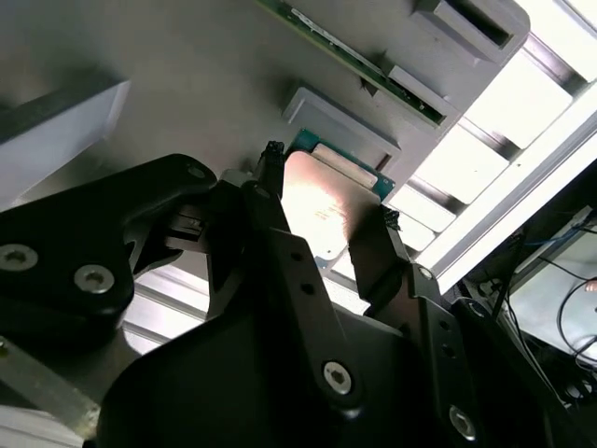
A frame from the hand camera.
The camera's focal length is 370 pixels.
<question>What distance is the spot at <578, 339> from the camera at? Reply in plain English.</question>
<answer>I'd say 1314mm.</answer>
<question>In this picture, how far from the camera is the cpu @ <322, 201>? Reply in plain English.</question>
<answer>About 147mm.</answer>
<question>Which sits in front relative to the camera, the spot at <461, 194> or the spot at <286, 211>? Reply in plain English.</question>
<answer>That's the spot at <286, 211>.</answer>
